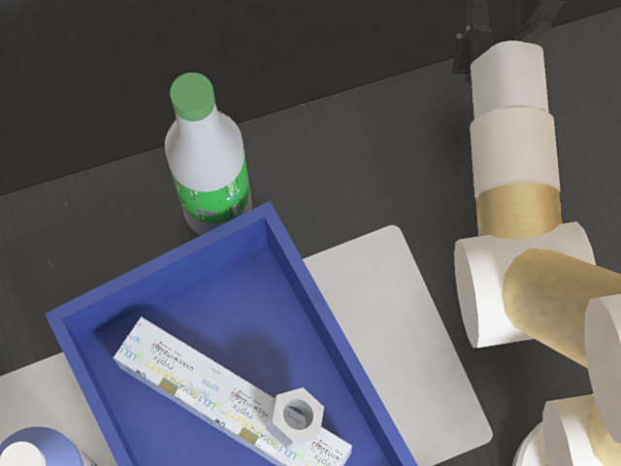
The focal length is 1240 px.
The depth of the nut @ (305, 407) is 973 mm.
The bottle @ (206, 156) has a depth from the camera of 926 mm.
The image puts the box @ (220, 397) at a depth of 987 mm.
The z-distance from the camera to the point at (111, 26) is 1506 mm.
